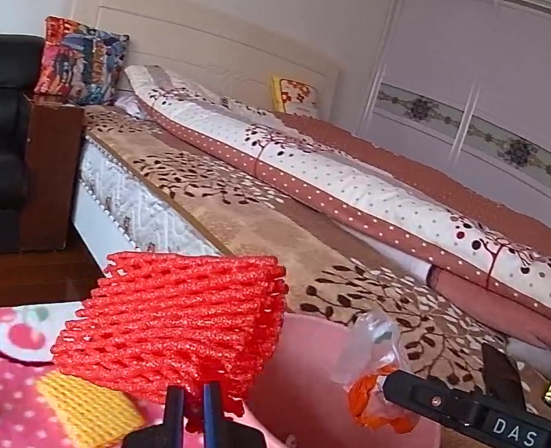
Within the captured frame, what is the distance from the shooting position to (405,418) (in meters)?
0.21

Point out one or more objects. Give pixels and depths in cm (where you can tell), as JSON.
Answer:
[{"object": "bed", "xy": [322, 202], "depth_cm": 86.5}, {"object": "red foam fruit net", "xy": [173, 336]}]

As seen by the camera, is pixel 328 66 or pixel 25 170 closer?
pixel 25 170

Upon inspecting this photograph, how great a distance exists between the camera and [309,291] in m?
0.57

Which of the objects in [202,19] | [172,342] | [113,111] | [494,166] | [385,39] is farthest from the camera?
[385,39]

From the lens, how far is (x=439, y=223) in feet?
2.23

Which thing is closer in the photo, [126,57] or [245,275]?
[245,275]

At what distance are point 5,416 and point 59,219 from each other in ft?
3.96

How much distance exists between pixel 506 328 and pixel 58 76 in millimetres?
1691

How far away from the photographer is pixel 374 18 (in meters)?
2.81

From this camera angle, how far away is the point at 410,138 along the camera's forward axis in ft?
9.56

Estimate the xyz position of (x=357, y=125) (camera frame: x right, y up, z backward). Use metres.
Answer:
(0.670, 0.791, -3.124)

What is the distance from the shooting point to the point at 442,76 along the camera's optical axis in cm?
268.9

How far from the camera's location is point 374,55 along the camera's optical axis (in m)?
2.95

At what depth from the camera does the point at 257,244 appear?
2.192 feet

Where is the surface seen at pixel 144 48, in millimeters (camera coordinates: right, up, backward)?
(-585, 880, -1759)

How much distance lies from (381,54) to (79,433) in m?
3.35

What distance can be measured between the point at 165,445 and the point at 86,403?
0.21m
